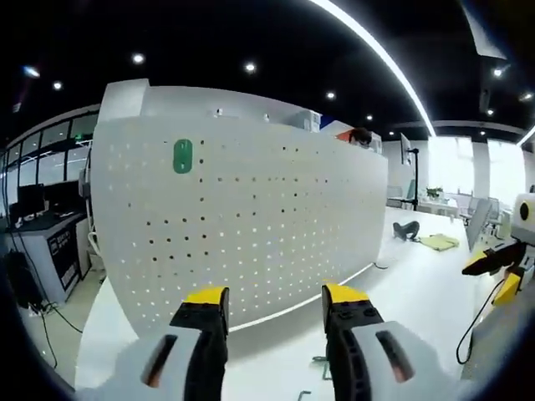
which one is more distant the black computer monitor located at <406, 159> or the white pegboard the black computer monitor
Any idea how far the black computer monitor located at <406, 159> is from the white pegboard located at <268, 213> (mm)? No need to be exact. about 2156 millimetres
